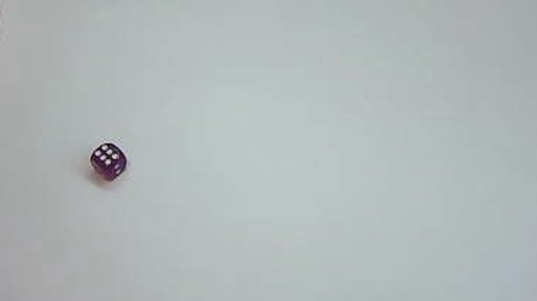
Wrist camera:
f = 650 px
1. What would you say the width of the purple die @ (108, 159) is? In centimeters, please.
The purple die @ (108, 159): about 1.7 cm.
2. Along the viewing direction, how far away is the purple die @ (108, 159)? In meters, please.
The purple die @ (108, 159) sits about 0.290 m away.
